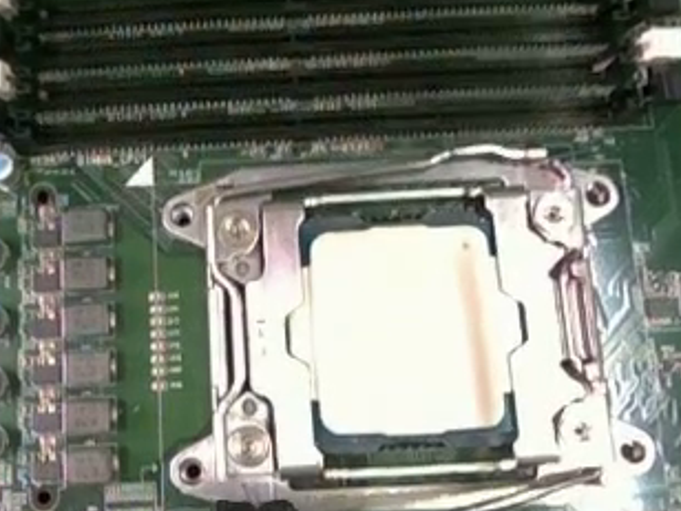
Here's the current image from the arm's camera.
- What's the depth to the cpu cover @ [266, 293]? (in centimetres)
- 19.0 cm.
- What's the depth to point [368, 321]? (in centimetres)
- 19.0 cm.
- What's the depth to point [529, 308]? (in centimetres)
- 19.5 cm.
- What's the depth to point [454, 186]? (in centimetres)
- 20.1 cm.
